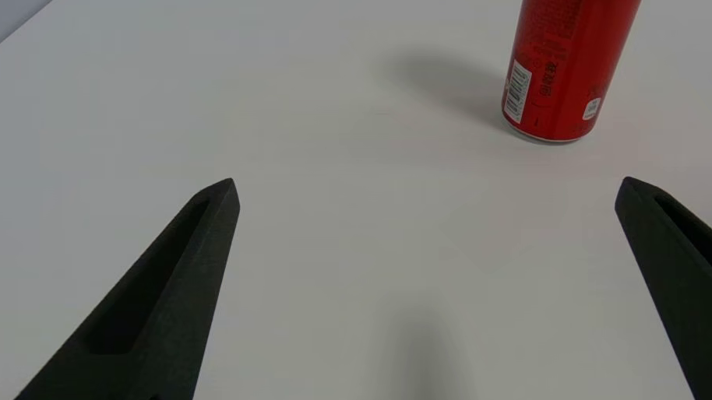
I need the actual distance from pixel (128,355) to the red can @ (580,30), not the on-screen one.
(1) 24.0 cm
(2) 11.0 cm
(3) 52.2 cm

(1) 24.0 cm

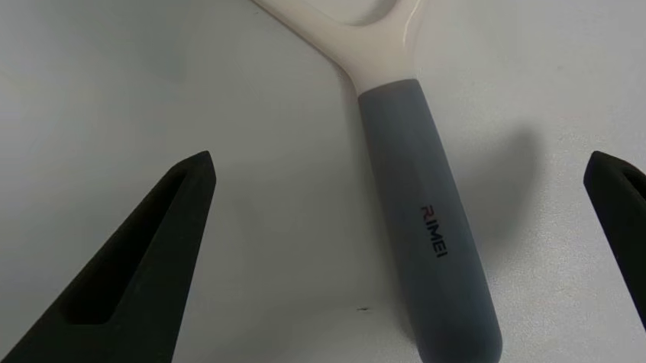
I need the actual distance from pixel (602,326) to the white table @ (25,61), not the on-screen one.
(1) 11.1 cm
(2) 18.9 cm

(2) 18.9 cm

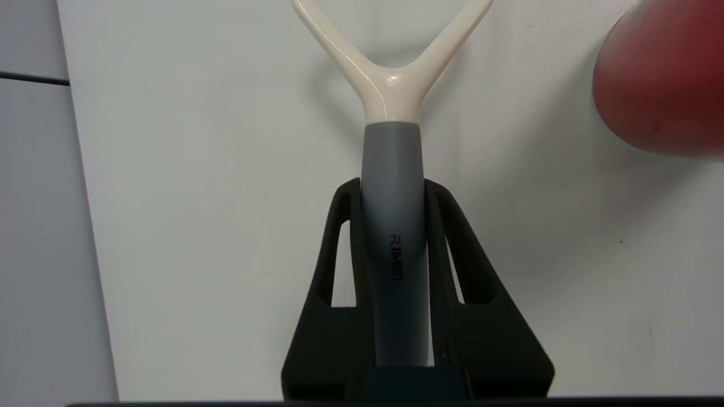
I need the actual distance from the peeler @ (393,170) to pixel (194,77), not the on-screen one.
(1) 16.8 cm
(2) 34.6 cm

(1) 16.8 cm

